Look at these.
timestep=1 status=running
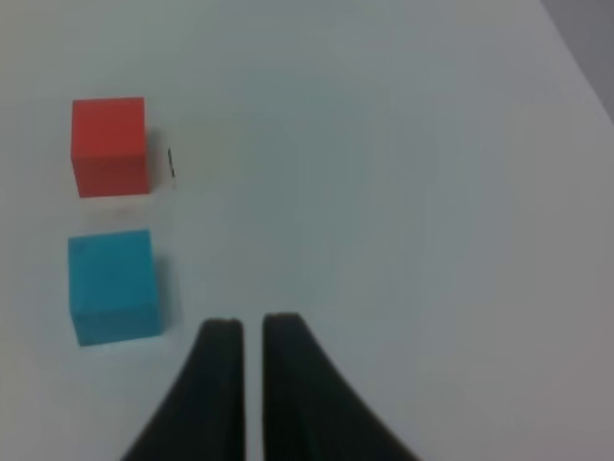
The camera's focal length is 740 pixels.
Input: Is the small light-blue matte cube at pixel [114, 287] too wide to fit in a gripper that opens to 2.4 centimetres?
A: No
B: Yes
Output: B: Yes
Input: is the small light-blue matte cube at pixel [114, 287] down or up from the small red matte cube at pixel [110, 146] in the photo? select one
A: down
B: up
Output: A: down
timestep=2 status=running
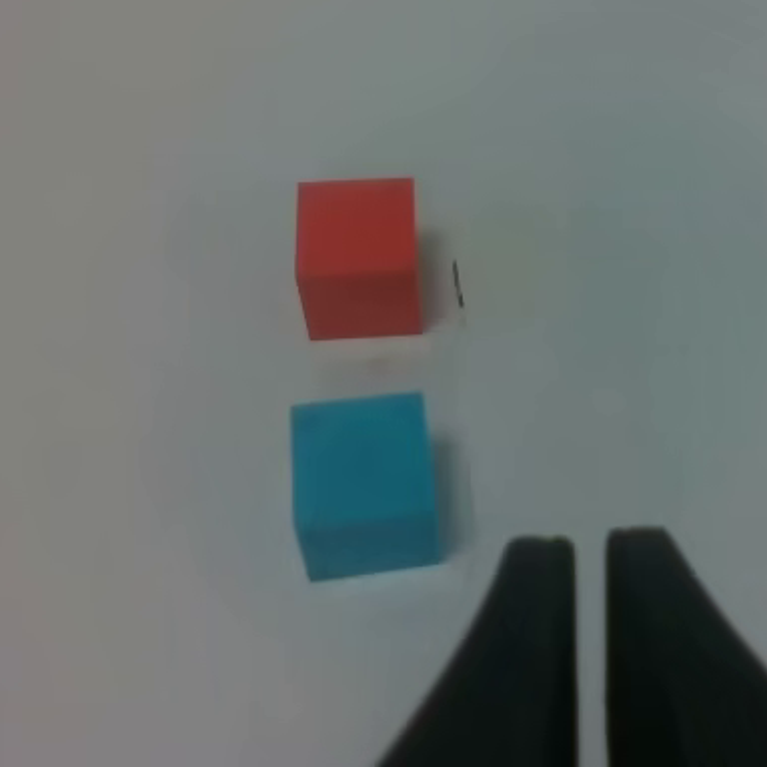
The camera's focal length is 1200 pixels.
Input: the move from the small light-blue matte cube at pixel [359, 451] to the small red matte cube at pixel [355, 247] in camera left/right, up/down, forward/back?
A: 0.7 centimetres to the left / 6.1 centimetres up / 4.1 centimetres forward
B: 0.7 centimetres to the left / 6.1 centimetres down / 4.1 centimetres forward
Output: A: 0.7 centimetres to the left / 6.1 centimetres up / 4.1 centimetres forward
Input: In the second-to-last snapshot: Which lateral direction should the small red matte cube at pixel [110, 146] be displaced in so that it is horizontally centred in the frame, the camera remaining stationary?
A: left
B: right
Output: B: right
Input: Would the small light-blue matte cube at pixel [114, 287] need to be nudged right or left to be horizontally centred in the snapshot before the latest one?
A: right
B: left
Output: A: right
